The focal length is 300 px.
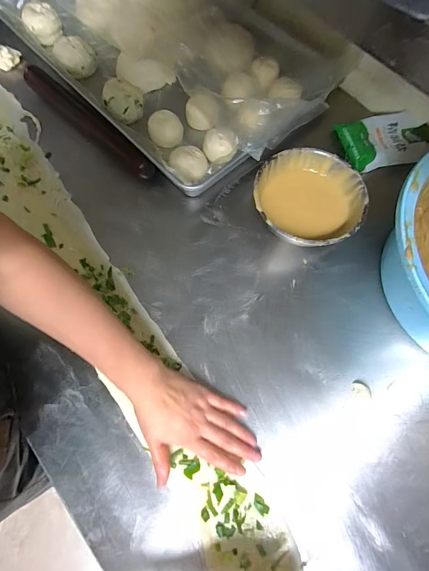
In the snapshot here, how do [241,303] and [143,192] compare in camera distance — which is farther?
[143,192]

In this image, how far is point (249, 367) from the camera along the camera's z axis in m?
0.423

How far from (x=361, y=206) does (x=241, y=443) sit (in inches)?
14.64

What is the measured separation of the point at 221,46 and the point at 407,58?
1.374 ft

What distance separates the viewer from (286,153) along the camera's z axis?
0.464 metres

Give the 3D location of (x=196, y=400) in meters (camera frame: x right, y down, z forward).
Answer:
(-0.023, 0.146, 0.375)

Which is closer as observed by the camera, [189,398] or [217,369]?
[189,398]

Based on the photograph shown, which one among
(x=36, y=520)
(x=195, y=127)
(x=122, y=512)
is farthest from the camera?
(x=36, y=520)

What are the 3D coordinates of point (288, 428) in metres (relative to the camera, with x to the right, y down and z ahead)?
(0.099, 0.192, 0.398)

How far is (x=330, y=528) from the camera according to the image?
36.5 cm

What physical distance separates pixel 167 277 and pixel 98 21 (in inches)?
24.82

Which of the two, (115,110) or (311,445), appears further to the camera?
(115,110)

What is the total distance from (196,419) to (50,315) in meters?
0.208

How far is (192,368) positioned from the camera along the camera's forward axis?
421mm

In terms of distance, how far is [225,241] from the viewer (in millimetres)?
489

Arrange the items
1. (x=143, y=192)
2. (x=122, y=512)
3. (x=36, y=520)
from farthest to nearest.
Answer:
(x=36, y=520) > (x=143, y=192) > (x=122, y=512)

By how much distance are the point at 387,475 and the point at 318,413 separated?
0.366 ft

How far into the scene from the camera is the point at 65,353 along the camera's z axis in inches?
16.63

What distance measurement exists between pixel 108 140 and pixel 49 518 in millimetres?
1279

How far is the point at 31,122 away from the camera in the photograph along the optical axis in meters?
0.571

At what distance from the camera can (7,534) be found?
1.031m

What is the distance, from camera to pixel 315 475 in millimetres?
382

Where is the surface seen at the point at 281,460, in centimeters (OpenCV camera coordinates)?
(8.7, 22.8, 38.6)
